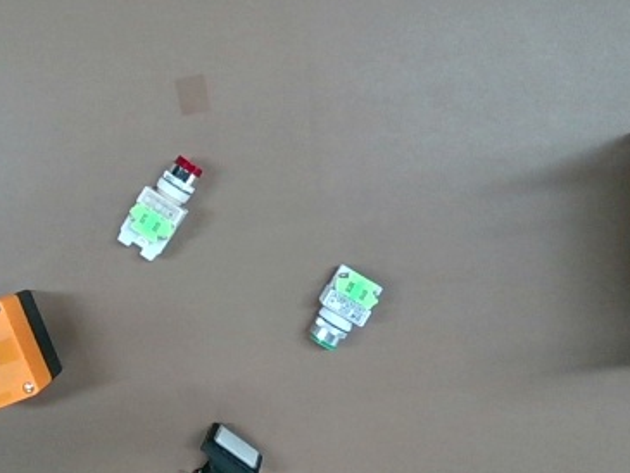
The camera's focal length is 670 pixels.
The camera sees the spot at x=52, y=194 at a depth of 52.5 centimeters.
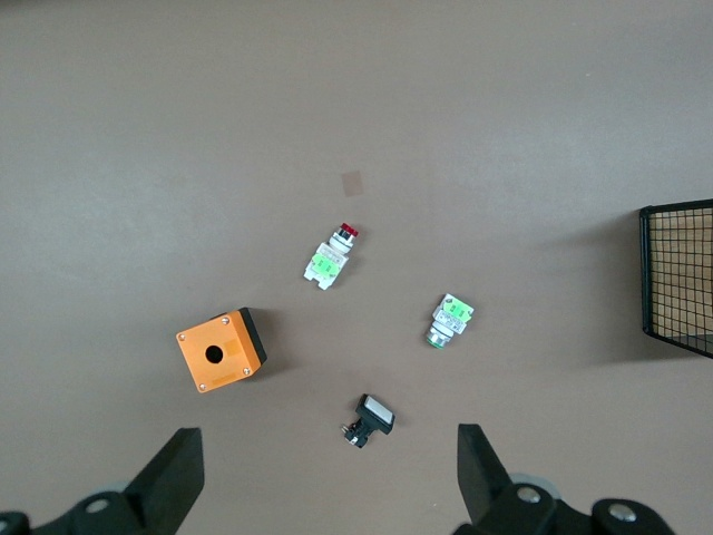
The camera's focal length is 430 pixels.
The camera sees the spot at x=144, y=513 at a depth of 11.1 centimeters.
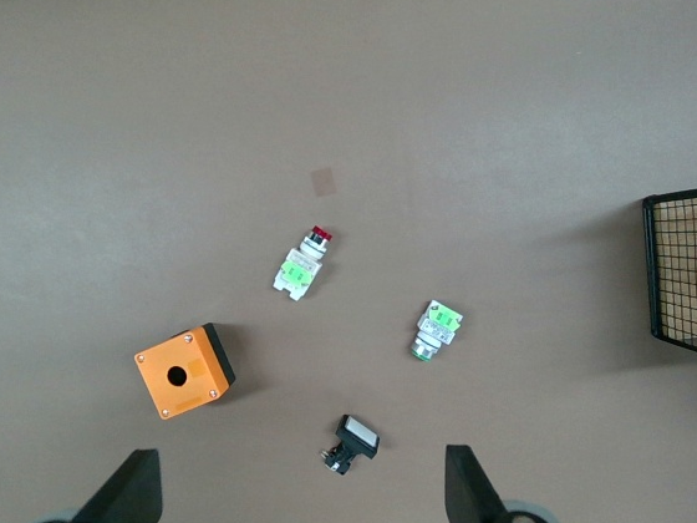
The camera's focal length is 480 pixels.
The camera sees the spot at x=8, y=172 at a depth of 55.8 centimeters.
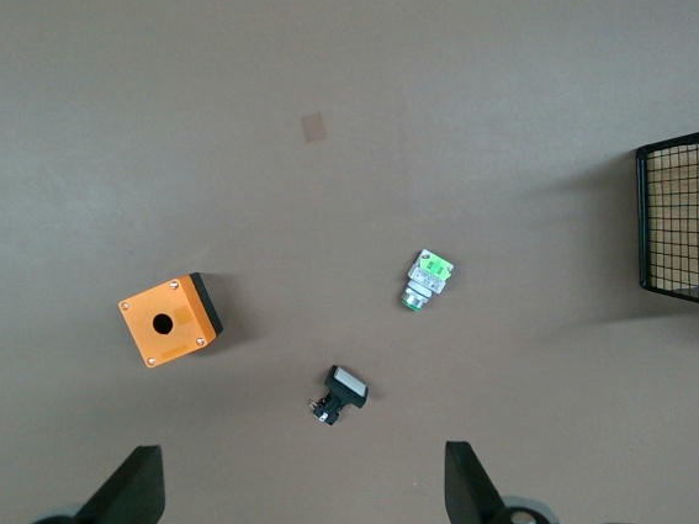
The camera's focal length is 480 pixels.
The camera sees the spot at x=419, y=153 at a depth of 52.8 centimeters.
